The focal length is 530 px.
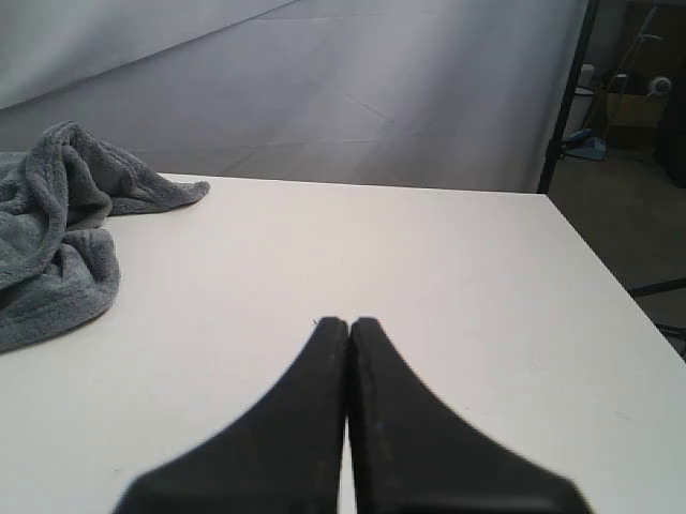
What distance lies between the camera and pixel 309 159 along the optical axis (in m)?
1.155

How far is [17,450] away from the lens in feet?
1.037

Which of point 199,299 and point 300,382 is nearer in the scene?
point 300,382

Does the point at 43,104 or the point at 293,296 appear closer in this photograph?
the point at 293,296

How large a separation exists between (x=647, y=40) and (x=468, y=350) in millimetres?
3540

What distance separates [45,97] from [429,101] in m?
0.785

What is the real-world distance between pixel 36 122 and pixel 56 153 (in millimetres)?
828

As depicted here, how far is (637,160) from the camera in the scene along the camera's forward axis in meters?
3.348

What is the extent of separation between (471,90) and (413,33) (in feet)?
0.532

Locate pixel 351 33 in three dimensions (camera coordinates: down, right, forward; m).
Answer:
(-0.394, 0.017, 1.030)

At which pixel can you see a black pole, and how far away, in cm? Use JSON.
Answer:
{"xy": [566, 96], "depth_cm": 104.5}

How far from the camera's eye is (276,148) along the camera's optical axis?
1146mm

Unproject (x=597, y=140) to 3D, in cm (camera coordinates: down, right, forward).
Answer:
(-62.7, 167.6, 350.0)

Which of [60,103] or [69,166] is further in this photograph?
[60,103]

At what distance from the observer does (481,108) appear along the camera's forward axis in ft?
3.551

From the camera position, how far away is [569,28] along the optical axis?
100.6 cm

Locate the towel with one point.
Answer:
(60, 230)

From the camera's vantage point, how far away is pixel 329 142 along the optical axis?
1.135m

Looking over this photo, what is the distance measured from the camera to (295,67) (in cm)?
106.4
